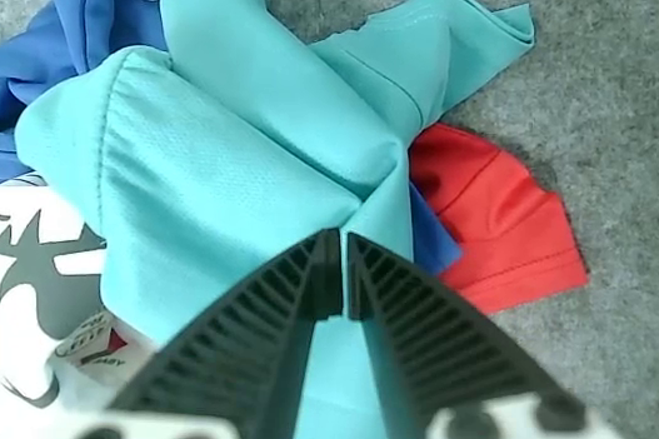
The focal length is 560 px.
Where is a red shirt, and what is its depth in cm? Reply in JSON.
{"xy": [502, 228], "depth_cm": 25.0}
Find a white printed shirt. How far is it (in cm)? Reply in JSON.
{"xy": [33, 287], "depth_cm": 18.2}
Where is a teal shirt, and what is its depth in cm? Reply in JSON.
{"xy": [225, 148], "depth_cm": 16.9}
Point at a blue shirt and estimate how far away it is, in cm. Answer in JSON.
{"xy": [89, 10], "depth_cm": 23.5}
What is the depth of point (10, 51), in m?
0.26
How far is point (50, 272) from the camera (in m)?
0.18
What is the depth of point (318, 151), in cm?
18.1
